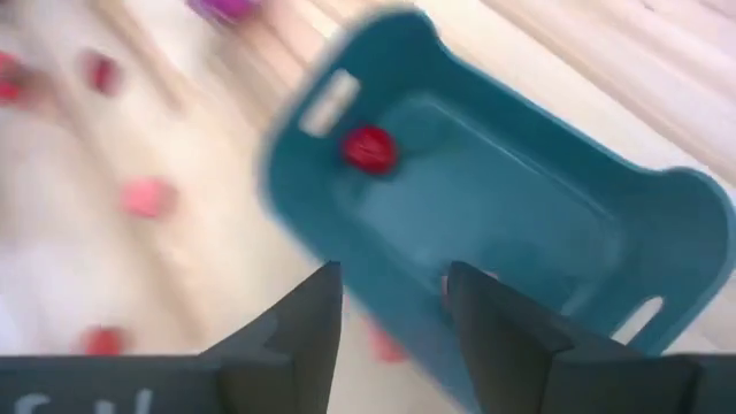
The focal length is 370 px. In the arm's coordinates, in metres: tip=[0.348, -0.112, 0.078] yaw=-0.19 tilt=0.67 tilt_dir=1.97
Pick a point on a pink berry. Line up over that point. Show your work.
Pink berry: pixel (150, 193)
Where the gripper would land: (455, 275)
Error right in the image ≈ -0.197 m
Error up in the image ≈ 0.054 m
Image right, in the arm's axes = (cos(yaw), sin(yaw)) = (cos(-0.19), sin(-0.19)) = (0.982, -0.189)
Image up, in the arm's axes = (-sin(yaw), cos(yaw)) = (0.189, 0.982)
Move = error right · image right + error up · image up = -0.197 · (0.982, -0.189) + 0.054 · (0.189, 0.982) = (-0.183, 0.090) m
Target = tip + move = (0.348, -0.112) + (-0.183, 0.090) = (0.165, -0.022) m
Length of the move = √((-0.183)² + 0.090²) = 0.204 m
Lined up to begin with (within 0.02 m)? 0.204 ≥ 0.02, so no
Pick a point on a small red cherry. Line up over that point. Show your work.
Small red cherry: pixel (369, 145)
Where the gripper would land: (455, 275)
Error right in the image ≈ -0.037 m
Error up in the image ≈ 0.065 m
Image right, in the arm's axes = (cos(yaw), sin(yaw)) = (cos(-0.19), sin(-0.19)) = (0.982, -0.189)
Image up, in the arm's axes = (-sin(yaw), cos(yaw)) = (0.189, 0.982)
Move = error right · image right + error up · image up = -0.037 · (0.982, -0.189) + 0.065 · (0.189, 0.982) = (-0.024, 0.071) m
Target = tip + move = (0.348, -0.112) + (-0.024, 0.071) = (0.324, -0.041) m
Length of the move = √((-0.024)² + 0.071²) = 0.075 m
Lined up to begin with (within 0.02 m)? 0.075 ≥ 0.02, so no
